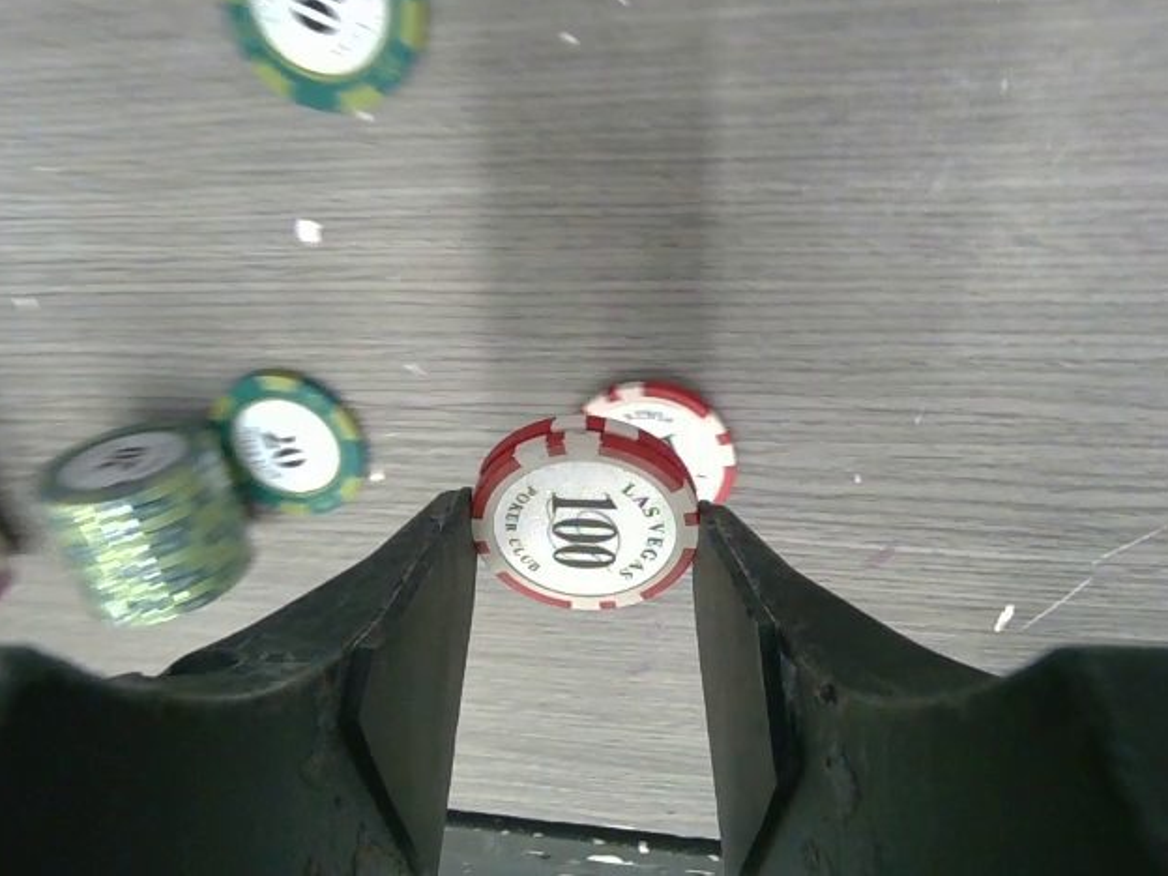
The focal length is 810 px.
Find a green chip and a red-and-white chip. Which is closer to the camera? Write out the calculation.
Green chip: pixel (328, 32), depth ~ 15.4 cm
Red-and-white chip: pixel (657, 407), depth ~ 18.0 cm
Depths: 15.4 < 18.0
Closer: green chip
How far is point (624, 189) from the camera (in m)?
0.16
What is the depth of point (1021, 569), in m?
0.19
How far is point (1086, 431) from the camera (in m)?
0.17
